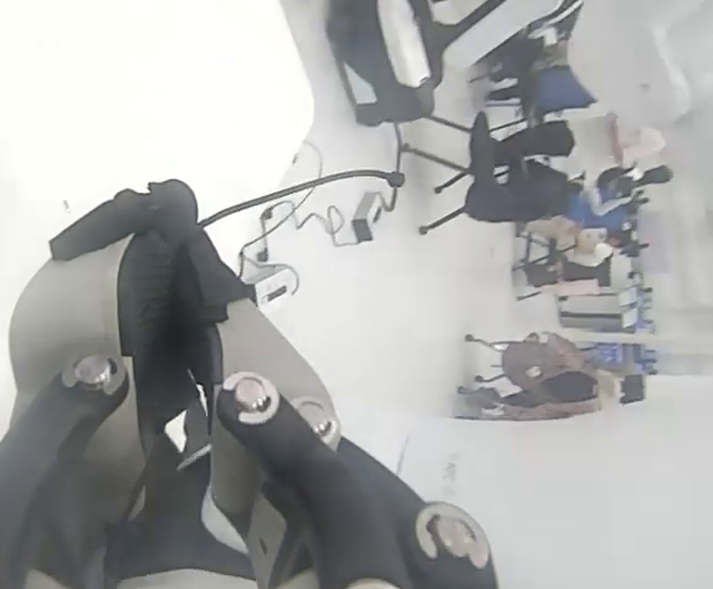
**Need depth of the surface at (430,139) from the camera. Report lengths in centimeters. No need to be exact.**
370 cm from the camera.

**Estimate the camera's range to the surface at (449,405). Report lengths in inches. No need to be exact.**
Roughly 166 in from the viewpoint.

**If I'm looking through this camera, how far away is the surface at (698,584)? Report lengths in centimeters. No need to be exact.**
It's 40 cm away.

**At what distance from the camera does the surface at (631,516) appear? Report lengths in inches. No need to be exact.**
The surface at (631,516) sits about 17 in away.

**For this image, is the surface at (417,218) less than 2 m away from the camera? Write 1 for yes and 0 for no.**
0

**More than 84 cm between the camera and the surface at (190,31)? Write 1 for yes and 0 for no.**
0

